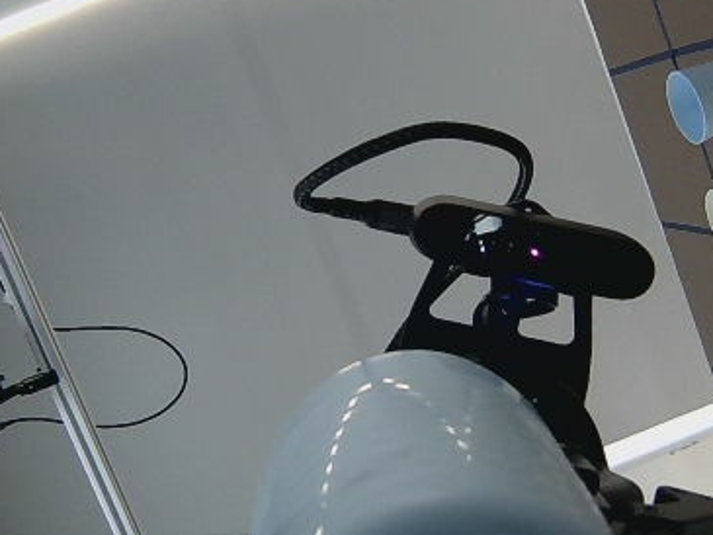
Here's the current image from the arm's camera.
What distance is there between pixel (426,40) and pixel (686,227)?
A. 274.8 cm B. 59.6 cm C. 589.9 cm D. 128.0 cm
D
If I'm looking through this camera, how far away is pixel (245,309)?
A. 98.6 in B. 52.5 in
A
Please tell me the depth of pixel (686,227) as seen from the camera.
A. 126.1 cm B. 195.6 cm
A
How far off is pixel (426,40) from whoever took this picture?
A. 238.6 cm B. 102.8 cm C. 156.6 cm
A
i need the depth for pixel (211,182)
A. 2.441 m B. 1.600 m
A
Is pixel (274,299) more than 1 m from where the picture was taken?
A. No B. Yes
B
